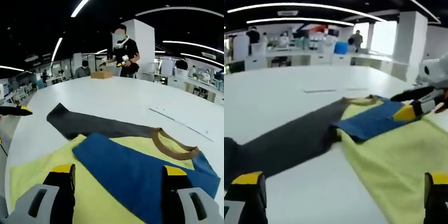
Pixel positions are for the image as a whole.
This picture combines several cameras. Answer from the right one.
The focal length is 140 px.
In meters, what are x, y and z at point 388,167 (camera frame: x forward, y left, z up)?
(0.219, -0.093, -0.099)

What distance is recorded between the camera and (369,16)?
4794 millimetres

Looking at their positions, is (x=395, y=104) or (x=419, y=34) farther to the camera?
(x=419, y=34)

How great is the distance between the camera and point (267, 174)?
0.19 metres

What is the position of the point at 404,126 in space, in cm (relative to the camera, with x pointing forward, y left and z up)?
(35.3, -19.4, -4.0)

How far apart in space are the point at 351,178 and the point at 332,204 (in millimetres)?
57

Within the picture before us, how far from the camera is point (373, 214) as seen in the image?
143 mm

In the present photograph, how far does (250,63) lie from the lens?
1.81 metres

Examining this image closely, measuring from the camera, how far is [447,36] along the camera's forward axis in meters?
3.05

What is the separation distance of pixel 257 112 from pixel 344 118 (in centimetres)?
25.5

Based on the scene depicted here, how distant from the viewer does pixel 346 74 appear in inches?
32.76

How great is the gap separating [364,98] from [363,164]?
0.31m

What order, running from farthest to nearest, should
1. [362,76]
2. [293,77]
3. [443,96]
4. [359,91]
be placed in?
[362,76], [293,77], [359,91], [443,96]

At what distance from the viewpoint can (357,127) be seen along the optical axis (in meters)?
0.32

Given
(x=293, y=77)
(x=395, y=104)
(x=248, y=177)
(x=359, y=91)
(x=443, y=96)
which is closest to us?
(x=248, y=177)

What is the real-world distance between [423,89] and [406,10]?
5.05 meters

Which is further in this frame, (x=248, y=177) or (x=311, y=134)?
(x=311, y=134)

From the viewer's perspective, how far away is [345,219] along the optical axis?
138 millimetres

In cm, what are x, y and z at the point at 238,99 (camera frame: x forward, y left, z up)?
(42.8, 38.0, 5.1)

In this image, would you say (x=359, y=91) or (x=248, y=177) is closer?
(x=248, y=177)

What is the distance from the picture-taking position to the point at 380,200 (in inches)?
6.42

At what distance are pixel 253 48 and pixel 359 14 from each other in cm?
479.8

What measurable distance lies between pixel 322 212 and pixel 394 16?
6268 mm
